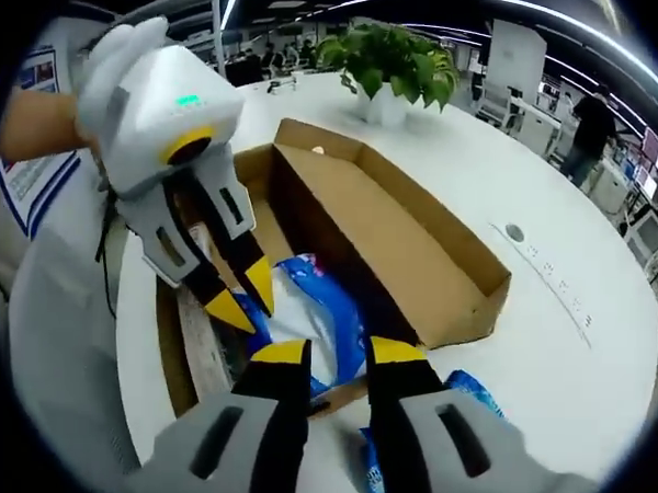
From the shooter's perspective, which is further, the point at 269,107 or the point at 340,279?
the point at 269,107

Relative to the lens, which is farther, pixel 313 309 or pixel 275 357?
pixel 313 309

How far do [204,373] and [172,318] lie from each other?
5.3 centimetres

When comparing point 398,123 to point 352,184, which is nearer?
point 352,184

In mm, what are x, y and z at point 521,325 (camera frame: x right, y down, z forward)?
(227, 98, 191)

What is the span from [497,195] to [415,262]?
12.50 inches

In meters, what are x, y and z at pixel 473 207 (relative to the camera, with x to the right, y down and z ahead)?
(0.240, -0.063, 0.327)

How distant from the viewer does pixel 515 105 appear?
5.704 ft

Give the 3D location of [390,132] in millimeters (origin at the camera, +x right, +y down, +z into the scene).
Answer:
(157, -292, 523)

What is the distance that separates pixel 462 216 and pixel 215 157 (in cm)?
33.5

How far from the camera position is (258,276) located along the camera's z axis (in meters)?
0.16

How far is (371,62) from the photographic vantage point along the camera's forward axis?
39.5cm

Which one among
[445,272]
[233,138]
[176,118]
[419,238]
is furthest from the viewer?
[233,138]

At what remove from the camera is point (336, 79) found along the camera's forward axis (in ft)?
3.71

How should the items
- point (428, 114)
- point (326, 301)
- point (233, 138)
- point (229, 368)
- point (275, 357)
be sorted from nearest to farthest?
point (275, 357), point (229, 368), point (326, 301), point (233, 138), point (428, 114)

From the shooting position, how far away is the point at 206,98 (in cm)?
6.6

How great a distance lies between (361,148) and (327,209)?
219 mm

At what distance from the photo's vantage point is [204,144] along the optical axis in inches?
3.22

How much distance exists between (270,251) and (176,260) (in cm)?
15.8

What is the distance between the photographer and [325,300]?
6.94 inches

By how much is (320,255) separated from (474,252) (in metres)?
0.17

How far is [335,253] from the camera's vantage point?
194 mm

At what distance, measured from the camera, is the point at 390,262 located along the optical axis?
0.558ft
